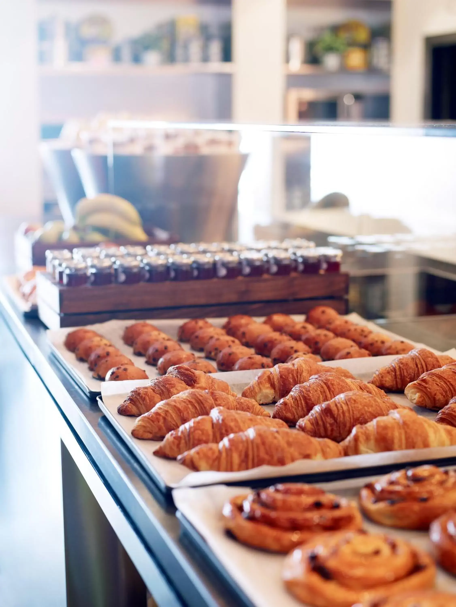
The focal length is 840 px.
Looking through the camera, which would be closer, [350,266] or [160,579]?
[160,579]

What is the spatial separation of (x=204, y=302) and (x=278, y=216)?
59cm

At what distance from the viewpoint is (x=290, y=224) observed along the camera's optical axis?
2250mm

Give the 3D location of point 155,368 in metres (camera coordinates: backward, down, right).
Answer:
(-1.42, 0.11, -0.12)

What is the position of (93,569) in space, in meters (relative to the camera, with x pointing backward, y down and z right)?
(-1.31, 0.42, -0.21)

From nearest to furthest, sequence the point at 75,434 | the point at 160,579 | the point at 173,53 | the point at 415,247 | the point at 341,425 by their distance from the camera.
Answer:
the point at 160,579, the point at 341,425, the point at 75,434, the point at 415,247, the point at 173,53

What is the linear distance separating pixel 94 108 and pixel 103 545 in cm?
410

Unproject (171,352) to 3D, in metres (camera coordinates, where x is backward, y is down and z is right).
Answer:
(-1.40, 0.08, -0.09)

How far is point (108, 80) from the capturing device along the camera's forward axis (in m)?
5.05

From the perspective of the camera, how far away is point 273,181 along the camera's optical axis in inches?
90.3

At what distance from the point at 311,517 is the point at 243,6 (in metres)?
4.50

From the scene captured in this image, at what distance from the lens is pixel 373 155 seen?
1.82m

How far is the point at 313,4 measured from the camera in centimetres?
523

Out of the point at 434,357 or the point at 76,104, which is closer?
the point at 434,357

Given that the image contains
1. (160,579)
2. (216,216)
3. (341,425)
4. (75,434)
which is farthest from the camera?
(216,216)

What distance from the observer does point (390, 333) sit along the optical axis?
5.17 feet

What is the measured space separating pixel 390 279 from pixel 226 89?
11.4 ft

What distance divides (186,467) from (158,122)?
1556 mm

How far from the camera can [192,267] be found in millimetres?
1820

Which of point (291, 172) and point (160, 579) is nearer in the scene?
point (160, 579)

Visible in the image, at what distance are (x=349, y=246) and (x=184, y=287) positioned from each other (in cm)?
45

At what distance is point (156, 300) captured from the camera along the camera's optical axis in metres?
1.77

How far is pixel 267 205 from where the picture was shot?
2.38 m
